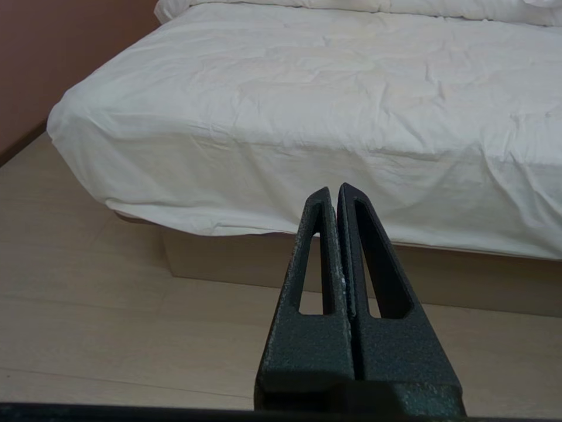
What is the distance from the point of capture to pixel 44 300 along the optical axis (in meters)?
1.098

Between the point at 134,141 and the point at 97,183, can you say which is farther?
the point at 97,183

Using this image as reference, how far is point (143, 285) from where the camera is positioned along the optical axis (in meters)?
1.134

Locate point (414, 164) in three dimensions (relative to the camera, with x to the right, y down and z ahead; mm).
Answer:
(263, -91, 747)

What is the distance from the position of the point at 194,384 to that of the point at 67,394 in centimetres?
28.6

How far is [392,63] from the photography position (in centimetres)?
100.5

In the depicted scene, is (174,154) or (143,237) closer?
(174,154)

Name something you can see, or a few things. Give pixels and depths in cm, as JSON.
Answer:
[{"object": "floor", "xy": [43, 304], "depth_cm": 108.8}]

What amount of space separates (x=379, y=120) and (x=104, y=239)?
96.0cm

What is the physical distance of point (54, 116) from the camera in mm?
813

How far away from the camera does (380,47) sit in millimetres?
1111

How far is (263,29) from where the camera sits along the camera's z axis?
3.902 ft

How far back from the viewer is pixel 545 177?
28.00 inches

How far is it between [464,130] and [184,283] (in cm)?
84.9

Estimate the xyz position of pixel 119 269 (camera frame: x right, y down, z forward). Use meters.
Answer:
(-0.488, 0.177, 1.179)

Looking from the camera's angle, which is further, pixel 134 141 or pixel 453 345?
pixel 453 345

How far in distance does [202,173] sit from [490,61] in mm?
858

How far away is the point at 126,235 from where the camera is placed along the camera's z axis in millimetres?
1283
